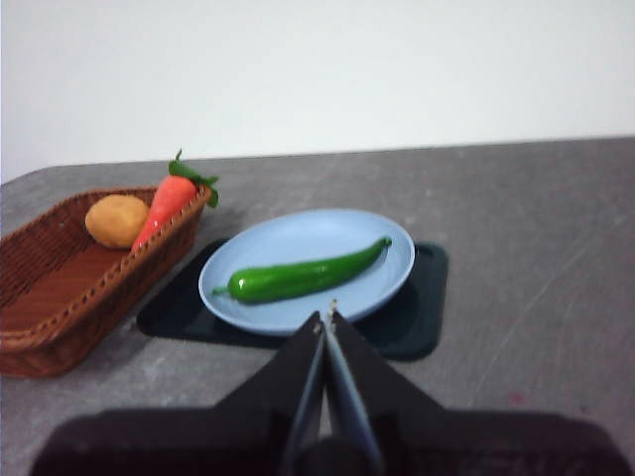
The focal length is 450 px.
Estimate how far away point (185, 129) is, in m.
0.833
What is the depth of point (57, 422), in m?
0.319
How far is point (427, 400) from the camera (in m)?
0.082
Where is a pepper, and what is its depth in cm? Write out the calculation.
Pixel: (303, 275)
Opposite edges: (213, 295), (379, 258)
Size in the image = sqrt((379 - 213)^2 + (295 - 258)^2) = 170 px
Physical size ≈ 15.7 cm
Distance from the camera = focal length * physical size / size in the image = 450 * 15.7 / 170 = 41.6 cm
